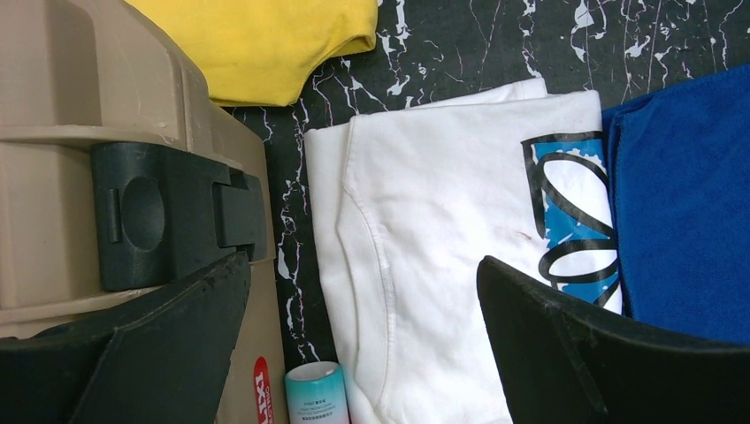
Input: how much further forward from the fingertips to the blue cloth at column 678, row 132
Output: Projected onto the approach axis, the distance from the fingertips to the blue cloth at column 678, row 132 comes to 14.4 centimeters.
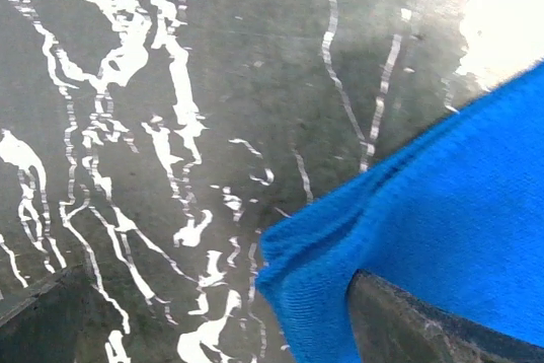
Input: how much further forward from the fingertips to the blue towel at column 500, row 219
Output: Projected onto the approach axis, the distance from the fingertips to the blue towel at column 500, row 219 comes to 0.8 centimeters.
